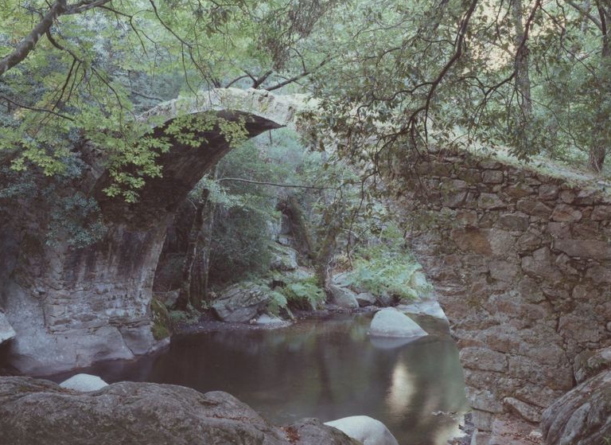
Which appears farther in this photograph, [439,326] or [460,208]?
[439,326]

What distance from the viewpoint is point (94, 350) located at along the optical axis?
9.81m

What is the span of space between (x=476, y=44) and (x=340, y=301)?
11.9 m

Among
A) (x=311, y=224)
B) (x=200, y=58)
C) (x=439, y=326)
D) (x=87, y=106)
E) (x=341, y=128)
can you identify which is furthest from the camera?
(x=439, y=326)

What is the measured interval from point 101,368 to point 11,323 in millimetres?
1634

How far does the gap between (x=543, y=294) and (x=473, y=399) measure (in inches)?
42.6

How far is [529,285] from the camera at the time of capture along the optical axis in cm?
433

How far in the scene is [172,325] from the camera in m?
11.7

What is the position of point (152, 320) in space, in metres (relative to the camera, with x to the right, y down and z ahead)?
(-3.12, 2.00, 11.04)

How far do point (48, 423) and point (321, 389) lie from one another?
6867 mm

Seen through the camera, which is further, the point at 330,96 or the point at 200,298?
the point at 200,298

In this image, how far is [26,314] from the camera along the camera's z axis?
30.7 ft

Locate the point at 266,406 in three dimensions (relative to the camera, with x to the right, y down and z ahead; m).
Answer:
(-0.55, 2.60, 7.56)

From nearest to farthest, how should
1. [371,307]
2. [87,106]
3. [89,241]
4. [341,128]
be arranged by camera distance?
[341,128] < [87,106] < [89,241] < [371,307]

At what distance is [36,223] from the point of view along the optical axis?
9.39 meters

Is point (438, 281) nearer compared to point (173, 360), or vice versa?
point (438, 281)

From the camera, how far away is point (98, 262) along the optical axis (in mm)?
10103

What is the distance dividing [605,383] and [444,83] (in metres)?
2.40

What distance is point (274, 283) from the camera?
13804mm

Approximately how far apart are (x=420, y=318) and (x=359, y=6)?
25.0 ft

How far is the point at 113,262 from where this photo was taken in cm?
1035

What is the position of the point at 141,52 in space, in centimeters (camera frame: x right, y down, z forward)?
(-232, -241, 769)

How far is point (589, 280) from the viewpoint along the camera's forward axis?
4.09m
